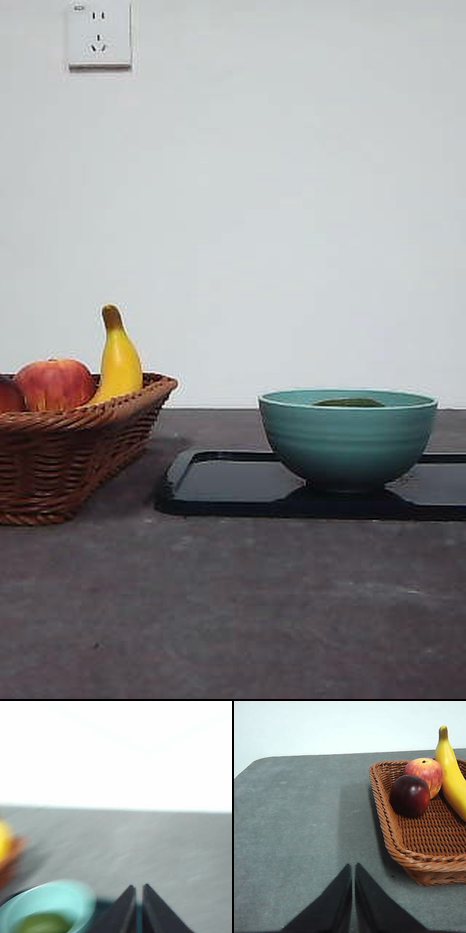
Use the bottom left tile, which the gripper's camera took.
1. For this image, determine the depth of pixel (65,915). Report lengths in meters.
Its depth is about 0.398 meters.
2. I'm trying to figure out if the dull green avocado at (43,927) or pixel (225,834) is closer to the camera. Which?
The dull green avocado at (43,927) sits closer.
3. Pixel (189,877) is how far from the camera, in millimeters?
Pixel (189,877) sits about 502 millimeters away.
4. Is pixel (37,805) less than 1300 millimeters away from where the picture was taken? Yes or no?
yes
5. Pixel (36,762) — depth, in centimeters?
81.6 centimeters.
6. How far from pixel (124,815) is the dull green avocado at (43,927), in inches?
It comes to 16.4 inches.
